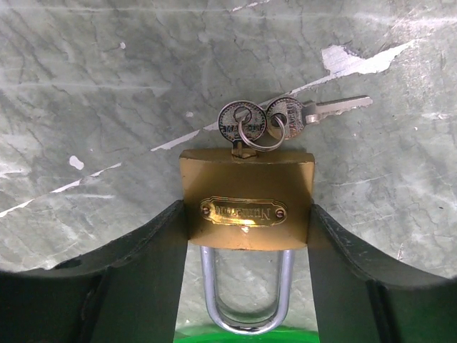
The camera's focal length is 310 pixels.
Operator: teleop here, will the small brass padlock located at [246, 189] fit between the pads at 10 cm open? (yes/no)
Robot: Yes
Operator: I need the actual distance from the small brass padlock located at [246, 189] to the thin silvery metal key located at [305, 113], not the on-screen one. Answer in cm. No need to be exact.
Robot: 4 cm
